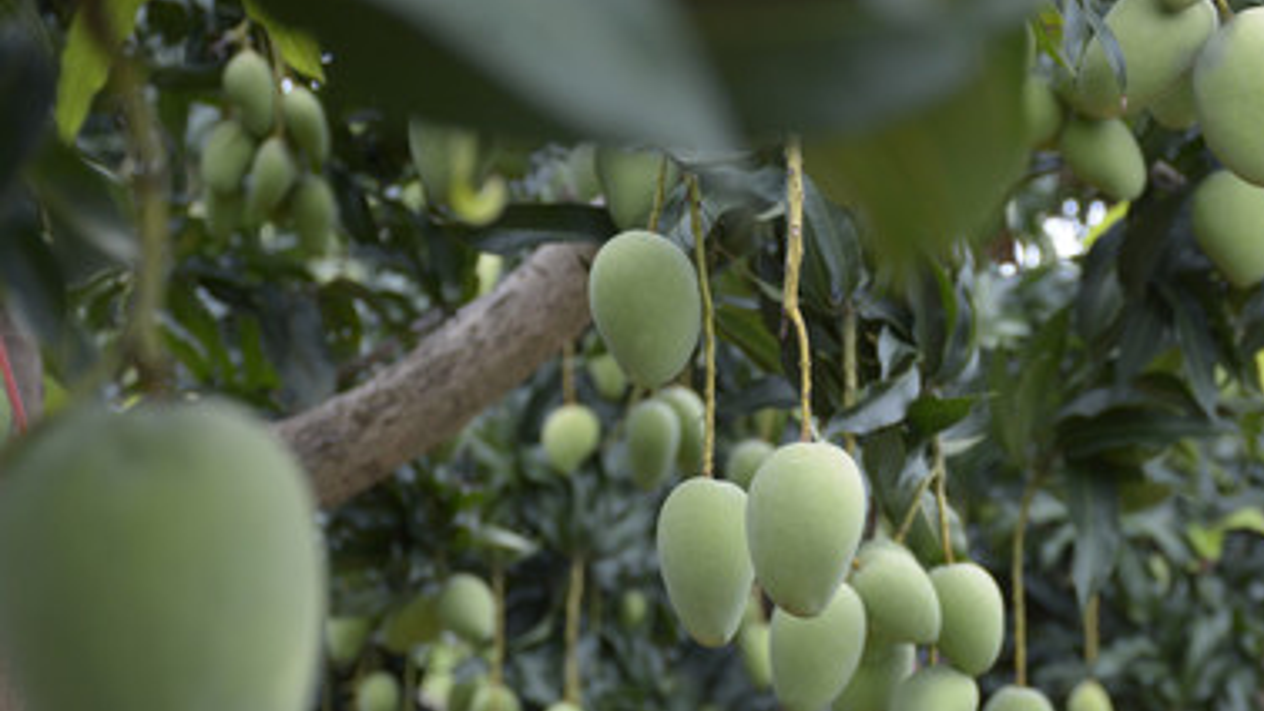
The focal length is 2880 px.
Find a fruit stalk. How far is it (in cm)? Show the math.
Location: (796, 263)
Endpoints: (792, 139), (806, 437)
Apparent size = sqrt((806 - 792)^2 + (437 - 139)^2) = 298 px
Real size: about 15.0 cm
Depth = focal length * real size / apparent size = 2880 * 15.0 / 298 = 145.0 cm
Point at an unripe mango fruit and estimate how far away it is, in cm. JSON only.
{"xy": [1262, 92], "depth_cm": 151.1}
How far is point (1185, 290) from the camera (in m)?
2.183
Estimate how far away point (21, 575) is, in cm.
91.6
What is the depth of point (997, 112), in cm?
91.3
